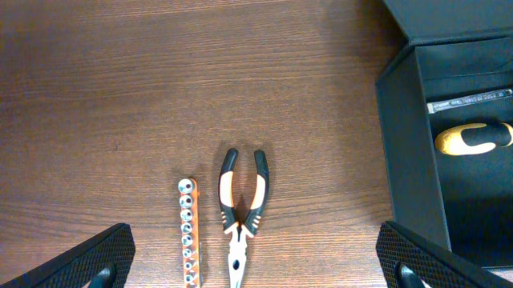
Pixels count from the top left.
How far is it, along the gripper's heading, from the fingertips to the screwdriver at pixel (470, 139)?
15.5 centimetres along the approach axis.
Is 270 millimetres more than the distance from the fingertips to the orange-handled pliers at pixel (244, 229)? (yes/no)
yes
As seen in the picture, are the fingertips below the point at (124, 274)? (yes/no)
No.
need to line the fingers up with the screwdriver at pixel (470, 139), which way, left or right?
Looks like right.
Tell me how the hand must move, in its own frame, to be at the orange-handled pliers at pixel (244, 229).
Shift 1.2 centimetres left, 12.5 centimetres down and 13.2 centimetres forward.
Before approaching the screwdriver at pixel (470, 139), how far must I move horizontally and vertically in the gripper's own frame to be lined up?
Aligning the claw with the screwdriver at pixel (470, 139) in the gripper frame takes 20.8 centimetres right and 3.3 centimetres down.
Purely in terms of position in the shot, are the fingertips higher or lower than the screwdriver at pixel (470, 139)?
In the shot, the fingertips appear lower than the screwdriver at pixel (470, 139).
